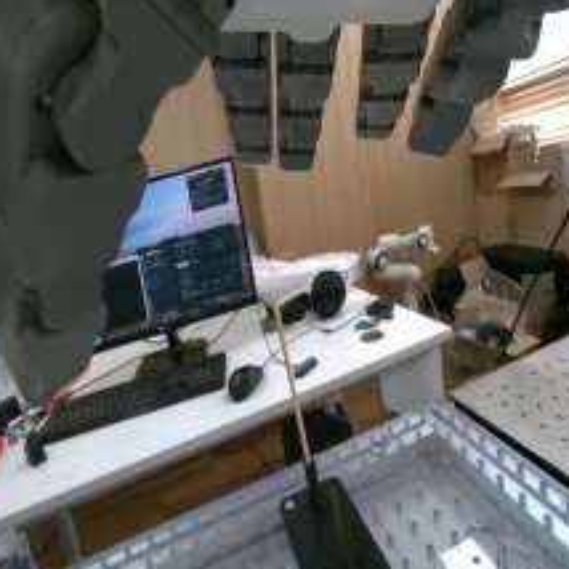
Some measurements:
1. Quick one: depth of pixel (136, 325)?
3.3 feet
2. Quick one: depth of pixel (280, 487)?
1.4 feet
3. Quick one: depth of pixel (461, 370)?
7.1 feet
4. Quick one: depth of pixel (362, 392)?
6.9 feet
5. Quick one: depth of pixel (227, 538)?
1.2 feet
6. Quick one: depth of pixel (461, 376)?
7.0 feet
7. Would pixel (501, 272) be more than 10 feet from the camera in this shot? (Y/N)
N
